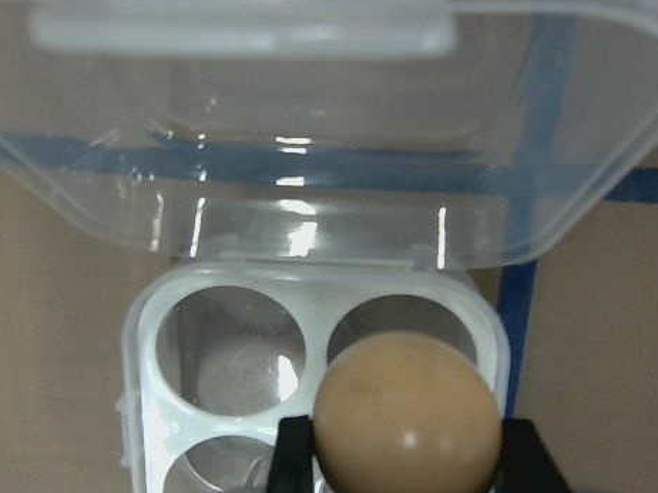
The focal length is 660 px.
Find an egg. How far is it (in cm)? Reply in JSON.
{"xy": [405, 415], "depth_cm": 12.9}
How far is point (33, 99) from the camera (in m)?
0.195
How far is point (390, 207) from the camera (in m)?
0.199
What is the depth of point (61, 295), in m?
0.217
